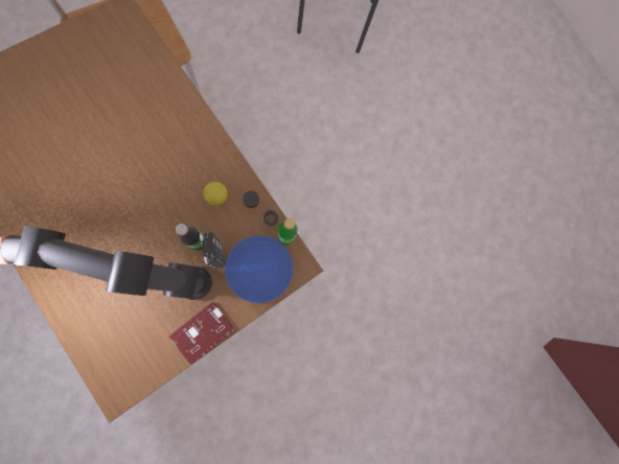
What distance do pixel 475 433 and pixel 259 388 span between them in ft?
3.784

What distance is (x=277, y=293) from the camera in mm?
1165

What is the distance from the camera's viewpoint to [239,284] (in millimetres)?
1161

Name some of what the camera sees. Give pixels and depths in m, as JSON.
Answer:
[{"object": "book", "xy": [201, 332], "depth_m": 1.114}, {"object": "plate", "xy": [258, 269], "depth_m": 1.184}, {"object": "bottle", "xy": [189, 236], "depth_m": 1.010}, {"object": "box", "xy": [211, 250], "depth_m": 1.006}]

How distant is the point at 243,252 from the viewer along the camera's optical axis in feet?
3.882

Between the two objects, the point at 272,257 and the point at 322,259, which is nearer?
the point at 272,257

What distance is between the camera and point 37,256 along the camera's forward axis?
2.554 ft

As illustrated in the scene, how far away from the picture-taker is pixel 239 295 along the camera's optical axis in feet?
3.764

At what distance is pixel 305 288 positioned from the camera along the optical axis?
185.2 centimetres

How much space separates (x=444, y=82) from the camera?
7.162 feet

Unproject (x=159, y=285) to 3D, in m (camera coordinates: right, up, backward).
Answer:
(-0.370, -0.133, -0.840)

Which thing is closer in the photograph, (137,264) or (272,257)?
(137,264)

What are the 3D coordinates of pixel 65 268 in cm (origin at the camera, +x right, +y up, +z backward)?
(-55.9, -8.3, -78.0)

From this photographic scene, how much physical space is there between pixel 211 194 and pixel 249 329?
89.7 centimetres

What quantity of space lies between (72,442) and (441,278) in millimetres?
2023

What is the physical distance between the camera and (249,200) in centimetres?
120.4

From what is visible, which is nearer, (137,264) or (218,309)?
(137,264)

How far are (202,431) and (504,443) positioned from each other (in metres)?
1.562
